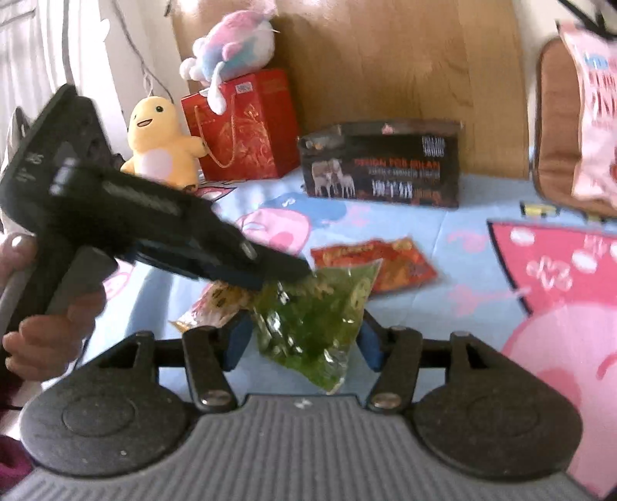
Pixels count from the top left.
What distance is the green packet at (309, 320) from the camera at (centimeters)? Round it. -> 13
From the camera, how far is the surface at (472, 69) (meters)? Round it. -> 0.30
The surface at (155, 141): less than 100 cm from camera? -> yes
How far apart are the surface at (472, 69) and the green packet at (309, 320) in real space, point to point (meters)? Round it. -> 0.42
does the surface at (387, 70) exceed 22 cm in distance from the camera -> yes
